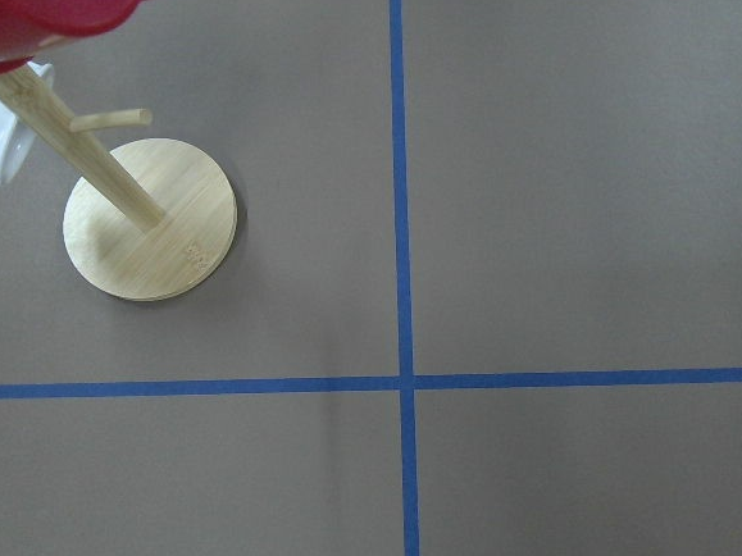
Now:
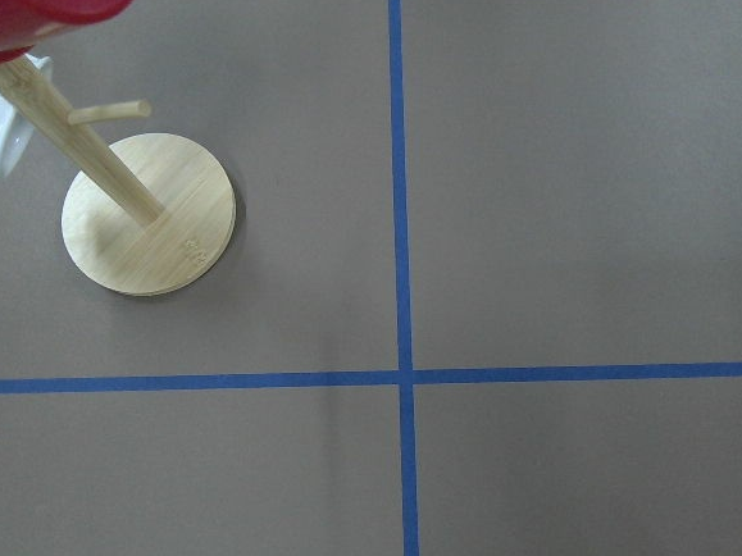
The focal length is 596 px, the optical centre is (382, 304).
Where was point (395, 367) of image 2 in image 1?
[396, 372]
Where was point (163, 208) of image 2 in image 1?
[164, 213]
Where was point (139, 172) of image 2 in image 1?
[140, 177]
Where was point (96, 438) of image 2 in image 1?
[97, 444]
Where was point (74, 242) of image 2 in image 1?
[76, 248]
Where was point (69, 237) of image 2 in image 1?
[71, 243]
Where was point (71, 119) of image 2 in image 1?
[72, 127]
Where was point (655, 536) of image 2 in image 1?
[657, 542]
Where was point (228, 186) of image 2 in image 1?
[229, 191]
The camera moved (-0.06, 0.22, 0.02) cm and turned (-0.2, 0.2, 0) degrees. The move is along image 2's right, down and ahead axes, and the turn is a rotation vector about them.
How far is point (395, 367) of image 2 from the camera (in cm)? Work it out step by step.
Same point in image 1: (396, 372)
Lens distortion: small
Corrected for the turn = (396, 372) rotated by (0.2, -0.2, 0) degrees = (394, 370)
Parallax in y = 370 − 367 = 3 px, too small to triangulate
Depth ≈ 42.2 cm
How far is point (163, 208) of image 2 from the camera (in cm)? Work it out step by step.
Same point in image 1: (164, 213)
Lens distortion: small
Corrected for the turn = (164, 213) rotated by (0.2, -0.2, 0) degrees = (162, 211)
Parallax in y = 211 − 208 = 3 px, too small to triangulate
Depth ≈ 43.8 cm
